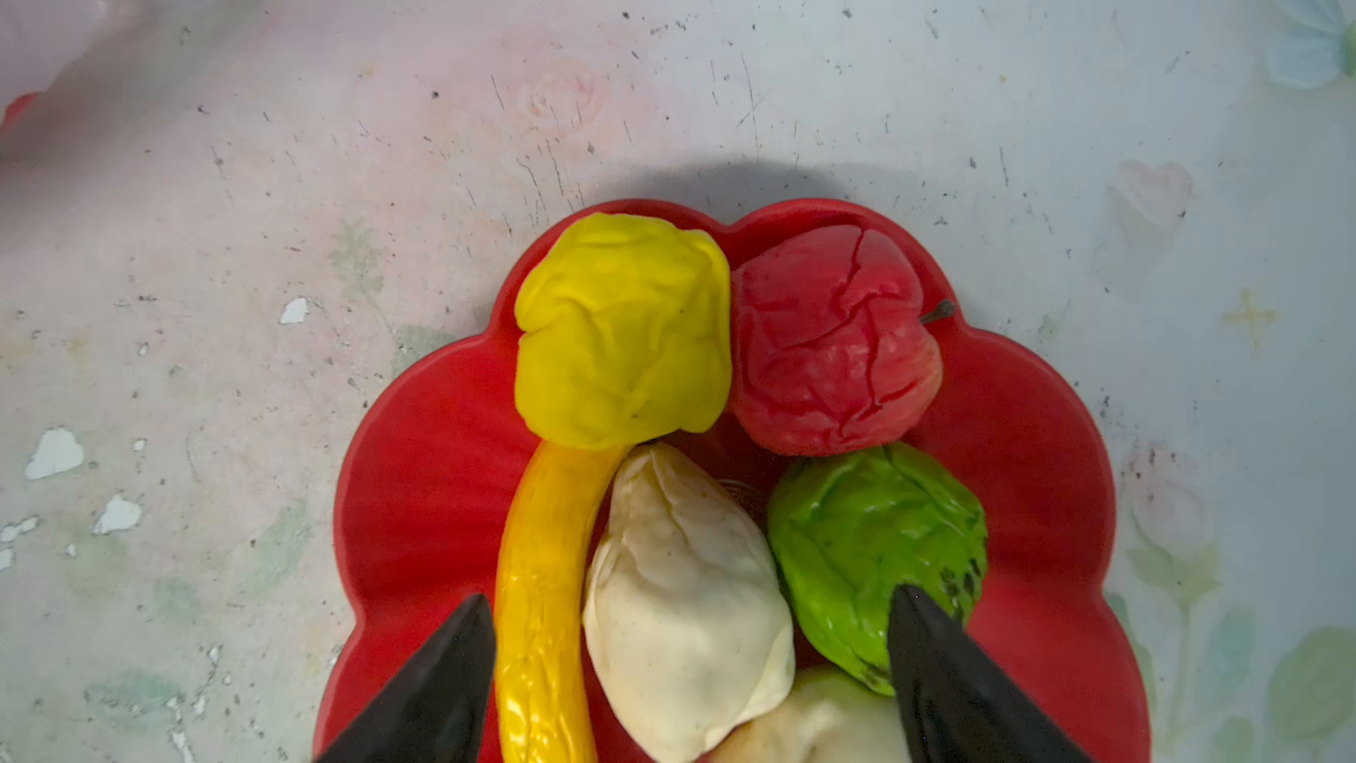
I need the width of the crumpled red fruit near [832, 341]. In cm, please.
around 5.3 centimetres
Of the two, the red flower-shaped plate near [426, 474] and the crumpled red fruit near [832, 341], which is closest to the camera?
the crumpled red fruit
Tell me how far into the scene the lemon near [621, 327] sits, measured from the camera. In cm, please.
around 13.5 centimetres
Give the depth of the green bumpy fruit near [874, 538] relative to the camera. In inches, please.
around 6.0 inches
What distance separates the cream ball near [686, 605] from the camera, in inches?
around 5.8 inches
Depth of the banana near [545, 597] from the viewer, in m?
around 0.165 metres
